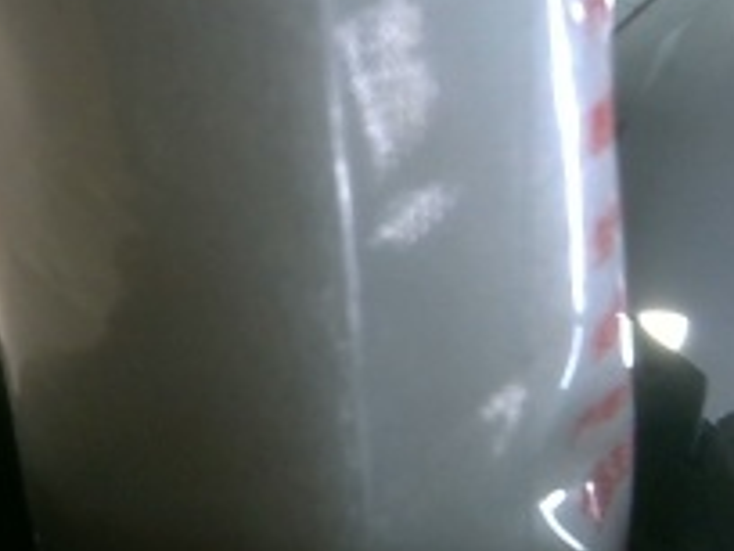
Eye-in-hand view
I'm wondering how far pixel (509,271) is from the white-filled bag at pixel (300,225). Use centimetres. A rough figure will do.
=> About 2cm
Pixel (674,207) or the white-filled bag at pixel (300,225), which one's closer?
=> The white-filled bag at pixel (300,225)
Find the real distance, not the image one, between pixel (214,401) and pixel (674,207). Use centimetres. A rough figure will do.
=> About 353cm
